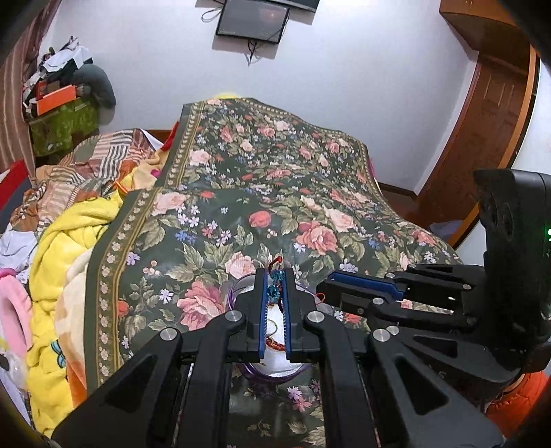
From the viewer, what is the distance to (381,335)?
0.062m

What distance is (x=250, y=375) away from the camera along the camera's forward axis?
0.138 m

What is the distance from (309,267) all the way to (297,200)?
0.360ft

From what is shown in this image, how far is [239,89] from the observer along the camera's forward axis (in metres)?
1.162

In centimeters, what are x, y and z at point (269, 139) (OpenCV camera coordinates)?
(-2.1, -26.0, 63.4)

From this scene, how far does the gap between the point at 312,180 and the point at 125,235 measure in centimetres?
36.1

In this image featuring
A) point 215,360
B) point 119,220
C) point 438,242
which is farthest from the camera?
point 438,242

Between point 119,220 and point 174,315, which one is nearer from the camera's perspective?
point 174,315

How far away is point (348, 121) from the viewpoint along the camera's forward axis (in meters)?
1.425

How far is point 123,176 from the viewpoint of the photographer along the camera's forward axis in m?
0.591

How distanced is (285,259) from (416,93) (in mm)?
1919

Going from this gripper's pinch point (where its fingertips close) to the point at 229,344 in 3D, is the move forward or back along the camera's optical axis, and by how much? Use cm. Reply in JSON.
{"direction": "back", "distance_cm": 6.4}

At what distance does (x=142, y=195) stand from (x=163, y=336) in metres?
0.277

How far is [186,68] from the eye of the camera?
0.983 m

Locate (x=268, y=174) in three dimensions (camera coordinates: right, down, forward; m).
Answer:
(-0.018, -0.109, 0.478)

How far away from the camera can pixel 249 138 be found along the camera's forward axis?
0.593m

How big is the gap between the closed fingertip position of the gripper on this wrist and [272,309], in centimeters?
6.5

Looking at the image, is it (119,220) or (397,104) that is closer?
(119,220)

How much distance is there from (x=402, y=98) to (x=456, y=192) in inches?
38.29

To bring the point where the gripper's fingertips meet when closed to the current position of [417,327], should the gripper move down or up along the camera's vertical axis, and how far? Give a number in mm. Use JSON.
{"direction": "down", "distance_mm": 19}

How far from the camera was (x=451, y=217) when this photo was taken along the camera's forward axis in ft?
4.805

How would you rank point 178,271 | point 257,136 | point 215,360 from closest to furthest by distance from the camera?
1. point 215,360
2. point 178,271
3. point 257,136

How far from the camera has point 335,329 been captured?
69 mm

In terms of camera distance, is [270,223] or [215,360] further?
[270,223]

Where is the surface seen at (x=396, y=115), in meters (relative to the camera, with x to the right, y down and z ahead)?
(1.010, -0.892, 1.402)

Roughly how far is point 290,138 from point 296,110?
0.837 metres

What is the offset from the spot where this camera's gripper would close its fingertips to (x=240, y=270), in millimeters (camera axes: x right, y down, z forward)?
(-38, 17, 92)
